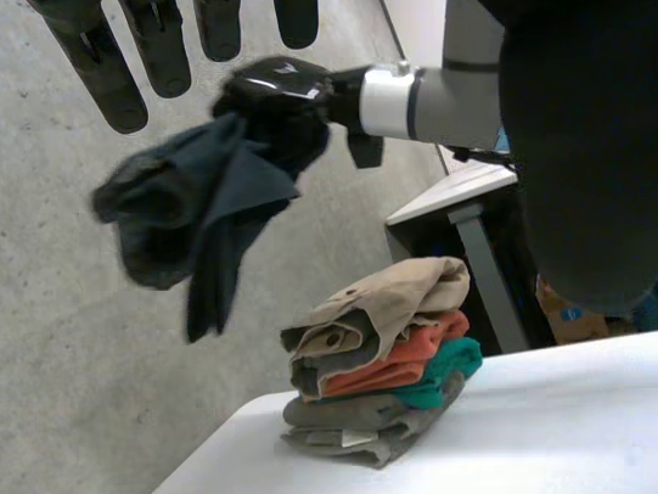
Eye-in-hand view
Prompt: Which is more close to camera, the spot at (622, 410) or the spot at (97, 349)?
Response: Going with the spot at (622, 410).

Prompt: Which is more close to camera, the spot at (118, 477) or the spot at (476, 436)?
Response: Going with the spot at (476, 436).

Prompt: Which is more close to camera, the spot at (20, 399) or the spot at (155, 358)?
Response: Going with the spot at (20, 399).

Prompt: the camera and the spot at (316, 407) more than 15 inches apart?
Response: yes

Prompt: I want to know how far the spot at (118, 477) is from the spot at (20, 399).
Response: 7.4 inches or so.

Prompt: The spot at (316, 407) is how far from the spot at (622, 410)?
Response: It's about 14.2 inches.

